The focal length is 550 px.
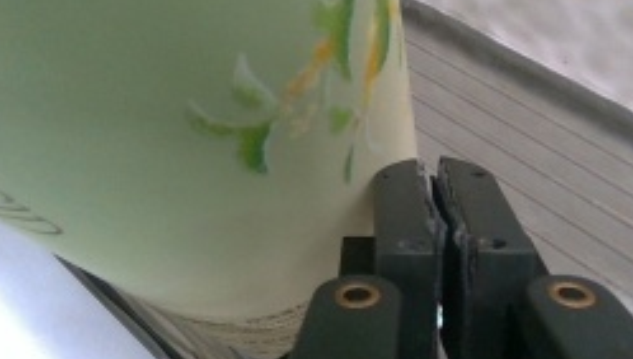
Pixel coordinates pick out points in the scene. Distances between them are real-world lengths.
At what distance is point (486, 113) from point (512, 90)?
0.014 metres

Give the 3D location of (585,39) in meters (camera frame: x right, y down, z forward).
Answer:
(0.092, -0.048, 0.178)

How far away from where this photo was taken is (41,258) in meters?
0.212

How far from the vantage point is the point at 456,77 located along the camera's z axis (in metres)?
0.208

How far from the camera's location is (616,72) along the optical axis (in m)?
0.179

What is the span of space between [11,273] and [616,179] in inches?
8.49

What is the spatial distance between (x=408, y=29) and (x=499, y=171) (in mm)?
74

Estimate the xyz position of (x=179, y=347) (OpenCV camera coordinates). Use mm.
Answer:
(-44, 54, 186)

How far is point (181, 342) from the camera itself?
0.611 feet

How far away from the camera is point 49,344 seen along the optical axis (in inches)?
7.72

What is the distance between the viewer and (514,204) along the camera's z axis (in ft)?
0.592

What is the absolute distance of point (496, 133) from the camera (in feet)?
0.635

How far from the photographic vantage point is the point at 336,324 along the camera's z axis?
0.212 ft

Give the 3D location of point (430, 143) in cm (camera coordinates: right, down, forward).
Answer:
(4.2, -1.3, 19.8)

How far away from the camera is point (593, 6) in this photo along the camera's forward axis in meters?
0.164
